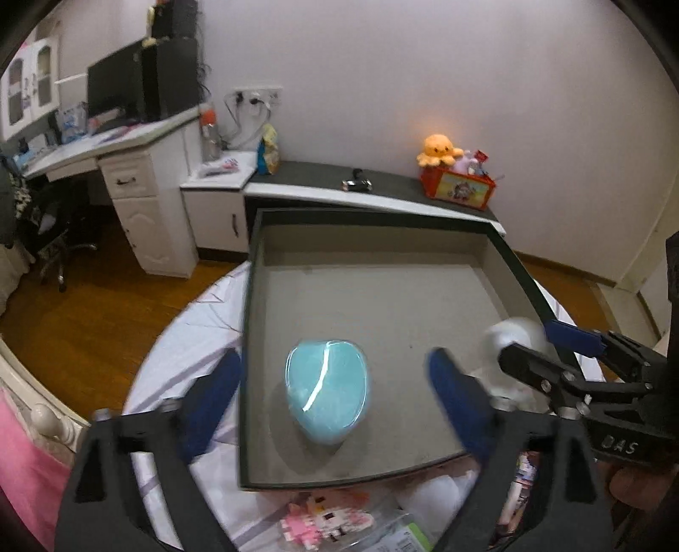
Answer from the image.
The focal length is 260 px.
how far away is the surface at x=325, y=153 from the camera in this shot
1201 millimetres.
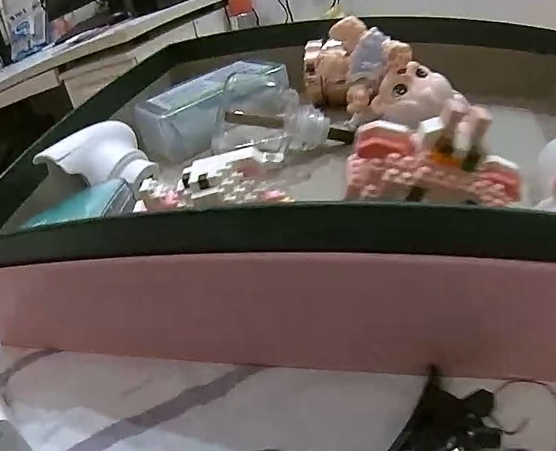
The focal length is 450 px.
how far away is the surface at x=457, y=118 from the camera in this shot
111 millimetres.
